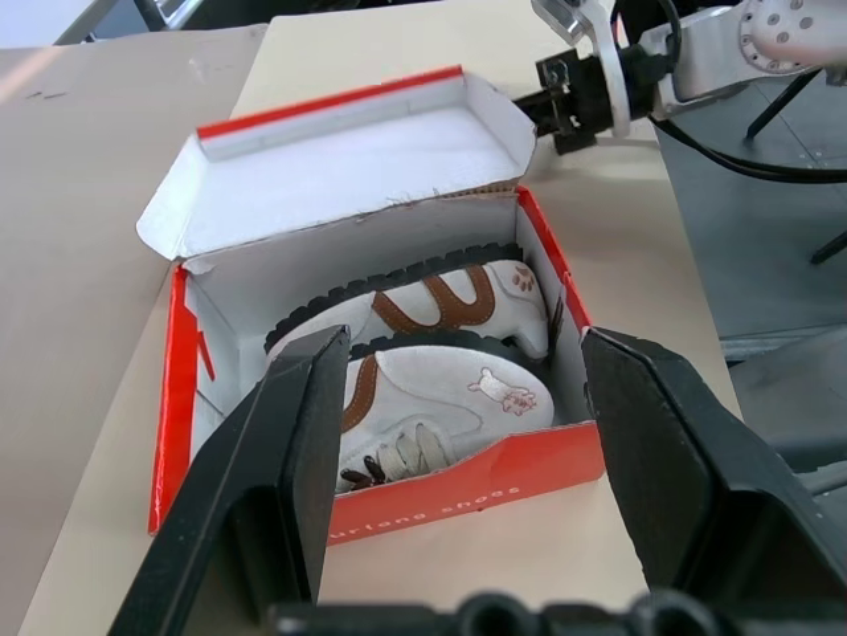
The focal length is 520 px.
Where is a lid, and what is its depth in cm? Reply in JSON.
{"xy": [298, 166], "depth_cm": 32.3}
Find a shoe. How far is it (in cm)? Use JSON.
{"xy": [425, 404], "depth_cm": 23.1}
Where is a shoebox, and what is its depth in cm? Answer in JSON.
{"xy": [286, 204], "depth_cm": 28.9}
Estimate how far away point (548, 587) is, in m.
0.24
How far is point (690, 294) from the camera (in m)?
0.32
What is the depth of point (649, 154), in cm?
39.4
